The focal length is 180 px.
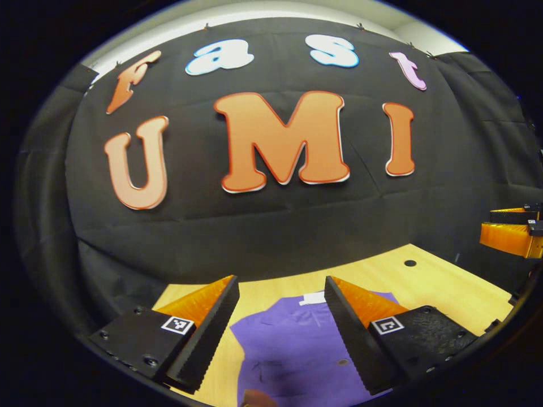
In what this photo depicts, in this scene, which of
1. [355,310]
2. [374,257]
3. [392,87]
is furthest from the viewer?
[374,257]

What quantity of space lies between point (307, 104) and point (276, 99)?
84mm

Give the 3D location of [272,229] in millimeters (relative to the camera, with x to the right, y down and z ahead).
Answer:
(2, 86, 527)

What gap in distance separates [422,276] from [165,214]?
0.948 meters

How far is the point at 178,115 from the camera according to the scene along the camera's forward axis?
1.353ft

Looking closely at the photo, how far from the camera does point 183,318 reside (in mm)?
72

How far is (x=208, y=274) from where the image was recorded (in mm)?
579

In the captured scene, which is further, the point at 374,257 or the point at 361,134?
the point at 374,257

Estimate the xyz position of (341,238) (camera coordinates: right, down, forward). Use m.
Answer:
(0.238, 0.135, 0.576)

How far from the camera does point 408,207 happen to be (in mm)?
557

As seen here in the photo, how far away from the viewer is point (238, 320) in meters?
0.460

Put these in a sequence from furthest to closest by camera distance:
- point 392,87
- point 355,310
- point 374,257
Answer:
point 374,257 → point 392,87 → point 355,310

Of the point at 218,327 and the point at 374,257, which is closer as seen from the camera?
the point at 218,327

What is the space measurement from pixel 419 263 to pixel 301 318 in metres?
0.560

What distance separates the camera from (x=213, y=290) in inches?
4.44

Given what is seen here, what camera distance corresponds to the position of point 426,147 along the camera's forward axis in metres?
0.464

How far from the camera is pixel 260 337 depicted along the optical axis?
14.81 inches

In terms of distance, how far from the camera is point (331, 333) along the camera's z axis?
335mm

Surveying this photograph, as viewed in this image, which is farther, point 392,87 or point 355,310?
point 392,87

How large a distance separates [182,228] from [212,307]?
48.7cm

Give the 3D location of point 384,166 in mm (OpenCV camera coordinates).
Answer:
(356, -137, 482)

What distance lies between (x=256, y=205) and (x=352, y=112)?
415mm

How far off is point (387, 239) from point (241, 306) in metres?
0.619
